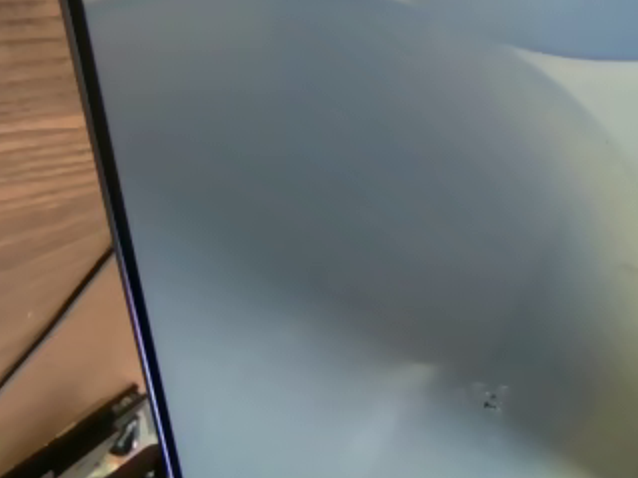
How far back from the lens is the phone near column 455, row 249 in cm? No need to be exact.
7 centimetres
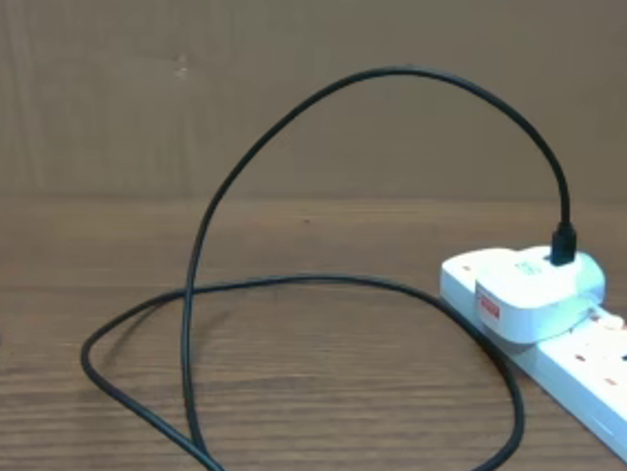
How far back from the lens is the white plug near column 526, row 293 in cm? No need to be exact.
38 centimetres
